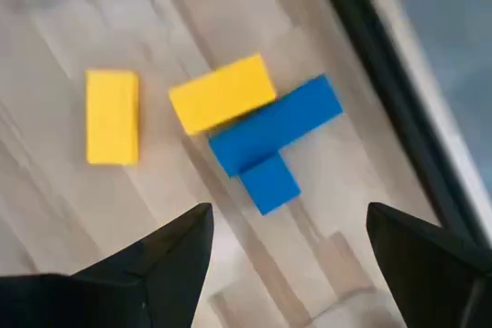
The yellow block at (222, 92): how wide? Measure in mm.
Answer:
about 30 millimetres
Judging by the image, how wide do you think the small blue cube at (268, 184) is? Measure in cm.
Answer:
about 2.9 centimetres
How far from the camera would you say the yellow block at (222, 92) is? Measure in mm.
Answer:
about 183 millimetres
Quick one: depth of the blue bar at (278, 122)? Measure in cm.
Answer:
about 19.9 centimetres
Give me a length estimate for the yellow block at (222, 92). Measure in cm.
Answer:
about 6.1 centimetres
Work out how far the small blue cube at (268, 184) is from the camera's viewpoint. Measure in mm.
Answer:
about 190 millimetres
